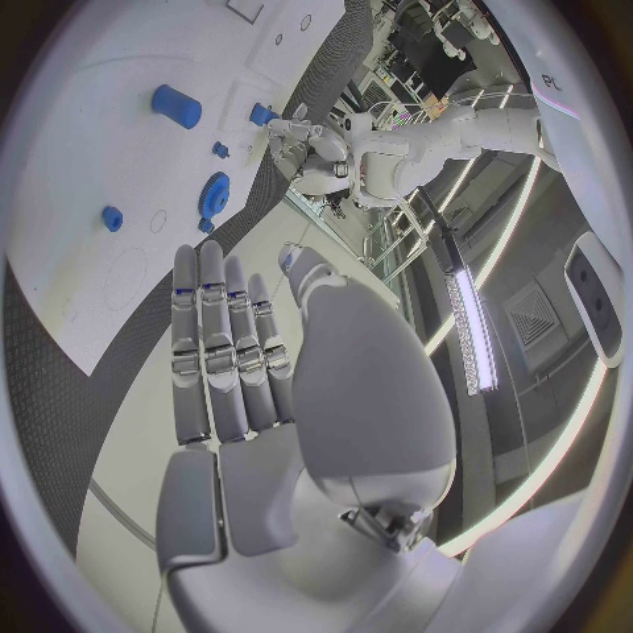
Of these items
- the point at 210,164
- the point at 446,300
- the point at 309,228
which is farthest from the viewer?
the point at 446,300

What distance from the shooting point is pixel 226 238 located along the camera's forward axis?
1.342 feet

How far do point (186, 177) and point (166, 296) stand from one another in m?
0.182

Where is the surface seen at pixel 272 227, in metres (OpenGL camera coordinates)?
(-0.269, 0.501, -1.172)

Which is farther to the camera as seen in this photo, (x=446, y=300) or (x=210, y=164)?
(x=446, y=300)

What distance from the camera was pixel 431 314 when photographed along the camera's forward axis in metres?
2.254

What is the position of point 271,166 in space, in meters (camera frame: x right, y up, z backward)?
(-0.102, 0.308, -0.389)

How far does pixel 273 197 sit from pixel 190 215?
0.475m

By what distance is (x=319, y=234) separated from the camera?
132.6cm

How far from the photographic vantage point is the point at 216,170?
202 mm

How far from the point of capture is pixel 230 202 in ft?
1.015

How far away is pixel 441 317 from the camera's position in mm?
2186

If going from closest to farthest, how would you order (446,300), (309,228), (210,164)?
(210,164), (309,228), (446,300)

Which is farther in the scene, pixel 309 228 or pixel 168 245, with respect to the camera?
pixel 309 228

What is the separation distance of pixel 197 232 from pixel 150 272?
10.0 centimetres

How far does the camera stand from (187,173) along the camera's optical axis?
5.98 inches

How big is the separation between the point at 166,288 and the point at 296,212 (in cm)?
119.4

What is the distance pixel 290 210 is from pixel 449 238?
1.061m

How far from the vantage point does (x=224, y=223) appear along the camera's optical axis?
34.8cm

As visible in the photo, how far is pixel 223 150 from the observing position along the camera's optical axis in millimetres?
171

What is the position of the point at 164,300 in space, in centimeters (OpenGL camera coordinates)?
(-25.9, 2.4, -25.3)

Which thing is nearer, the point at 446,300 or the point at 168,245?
the point at 168,245

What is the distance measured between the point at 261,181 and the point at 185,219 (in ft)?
0.877
